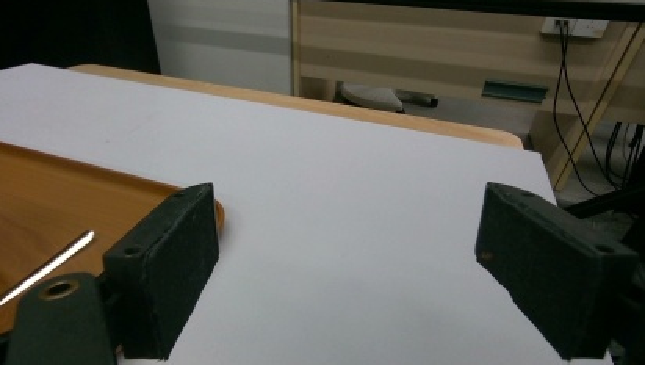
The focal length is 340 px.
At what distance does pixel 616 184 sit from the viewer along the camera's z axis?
1366 millimetres

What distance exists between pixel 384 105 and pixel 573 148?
2.922ft

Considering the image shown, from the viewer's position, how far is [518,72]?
1.205 meters

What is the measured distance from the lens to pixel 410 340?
0.183 metres

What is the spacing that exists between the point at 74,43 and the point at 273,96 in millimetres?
1142

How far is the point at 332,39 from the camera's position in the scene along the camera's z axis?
4.545 ft

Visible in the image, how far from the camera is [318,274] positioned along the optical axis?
0.219 meters

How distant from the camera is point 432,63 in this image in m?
1.296

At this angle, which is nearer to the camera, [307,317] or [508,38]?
[307,317]

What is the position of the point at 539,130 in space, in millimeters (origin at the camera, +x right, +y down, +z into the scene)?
(1019, -243, 1597)

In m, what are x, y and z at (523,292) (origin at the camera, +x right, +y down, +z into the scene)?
(0.047, 0.026, 0.080)

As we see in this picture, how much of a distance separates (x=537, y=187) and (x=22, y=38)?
1.497 metres

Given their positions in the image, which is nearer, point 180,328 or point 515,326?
point 180,328

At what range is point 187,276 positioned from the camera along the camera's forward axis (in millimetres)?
78

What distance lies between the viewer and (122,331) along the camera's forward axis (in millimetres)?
64

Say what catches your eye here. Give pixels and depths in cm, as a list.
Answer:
- spoon handle (47, 267): 21.1 cm

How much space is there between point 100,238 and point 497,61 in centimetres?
133.5

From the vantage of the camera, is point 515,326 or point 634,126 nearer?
point 515,326
